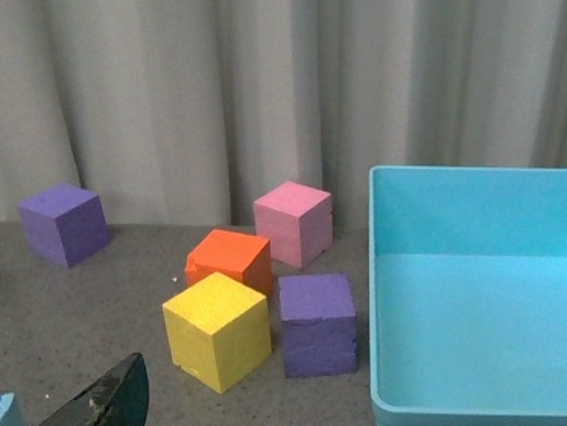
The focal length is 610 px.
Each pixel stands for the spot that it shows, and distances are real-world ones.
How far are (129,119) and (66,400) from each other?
314 mm

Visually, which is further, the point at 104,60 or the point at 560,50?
the point at 104,60

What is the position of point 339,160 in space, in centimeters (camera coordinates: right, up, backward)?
(6.7, 6.1, -71.5)

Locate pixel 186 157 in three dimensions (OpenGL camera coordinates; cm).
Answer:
(-10.6, 6.1, -68.2)

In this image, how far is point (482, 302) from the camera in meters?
0.560

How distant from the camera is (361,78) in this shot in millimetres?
666

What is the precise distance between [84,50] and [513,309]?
50.7cm

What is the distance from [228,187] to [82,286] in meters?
0.200

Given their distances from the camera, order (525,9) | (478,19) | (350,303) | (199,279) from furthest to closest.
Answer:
(478,19) → (525,9) → (199,279) → (350,303)

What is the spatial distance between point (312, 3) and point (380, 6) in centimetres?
7.3

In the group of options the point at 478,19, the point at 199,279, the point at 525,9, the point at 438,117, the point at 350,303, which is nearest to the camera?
the point at 350,303

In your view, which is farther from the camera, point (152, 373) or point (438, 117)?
point (438, 117)

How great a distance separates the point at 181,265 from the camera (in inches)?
25.60

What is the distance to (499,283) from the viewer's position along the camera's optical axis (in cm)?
58.4

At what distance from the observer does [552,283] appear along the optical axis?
1.899 feet

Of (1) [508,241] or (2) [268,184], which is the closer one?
(1) [508,241]

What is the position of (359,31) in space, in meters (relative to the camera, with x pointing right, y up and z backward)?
(0.081, 0.193, -0.645)

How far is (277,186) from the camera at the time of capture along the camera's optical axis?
0.701 metres

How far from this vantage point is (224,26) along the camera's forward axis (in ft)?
2.144

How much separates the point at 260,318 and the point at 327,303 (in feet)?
0.180

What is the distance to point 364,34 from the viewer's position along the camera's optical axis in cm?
64.3

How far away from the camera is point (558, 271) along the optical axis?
1.960 feet

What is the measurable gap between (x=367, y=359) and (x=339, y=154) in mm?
286
